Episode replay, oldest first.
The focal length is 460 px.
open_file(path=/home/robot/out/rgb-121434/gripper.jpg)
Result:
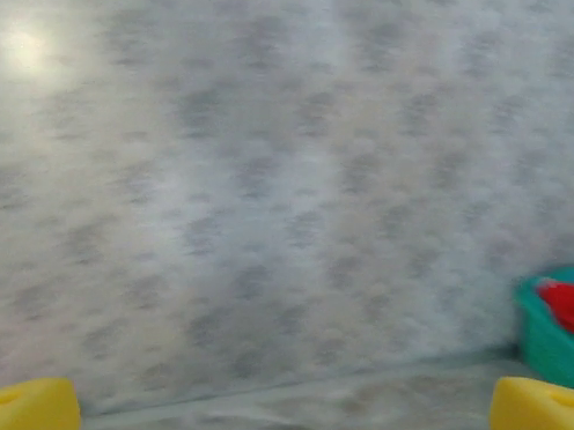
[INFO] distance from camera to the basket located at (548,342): 0.61 m
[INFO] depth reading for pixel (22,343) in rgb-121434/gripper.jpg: 0.47 m
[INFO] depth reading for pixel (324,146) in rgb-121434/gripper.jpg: 0.47 m
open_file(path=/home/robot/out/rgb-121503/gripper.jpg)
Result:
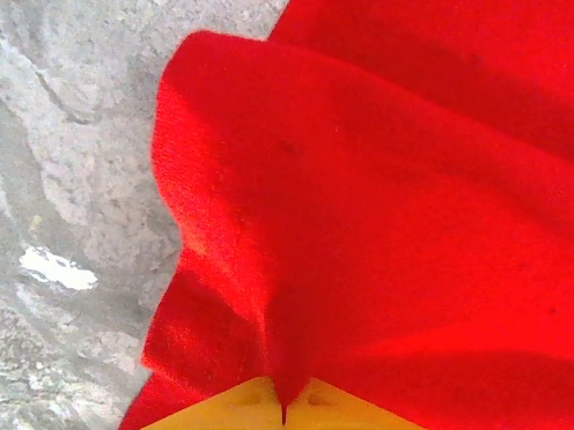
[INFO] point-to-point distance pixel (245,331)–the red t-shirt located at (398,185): 0.05 m
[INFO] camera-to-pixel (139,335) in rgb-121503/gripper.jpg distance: 0.11 m
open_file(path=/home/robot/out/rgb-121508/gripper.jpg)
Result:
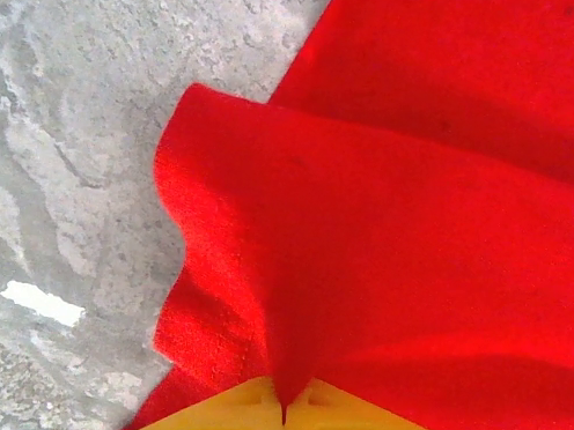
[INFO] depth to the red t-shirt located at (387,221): 0.12 m
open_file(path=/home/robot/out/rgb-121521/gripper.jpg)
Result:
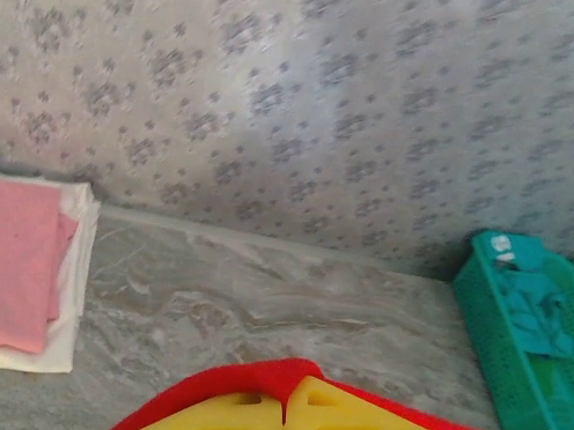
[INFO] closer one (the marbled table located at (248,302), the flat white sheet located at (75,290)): the flat white sheet
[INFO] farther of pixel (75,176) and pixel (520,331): pixel (520,331)
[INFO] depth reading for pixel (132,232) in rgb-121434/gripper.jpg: 0.45 m
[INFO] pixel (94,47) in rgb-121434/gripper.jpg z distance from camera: 0.37 m
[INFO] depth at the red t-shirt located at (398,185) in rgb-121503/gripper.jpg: 0.11 m
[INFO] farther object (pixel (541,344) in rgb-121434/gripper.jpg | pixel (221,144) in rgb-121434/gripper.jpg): pixel (541,344) in rgb-121434/gripper.jpg
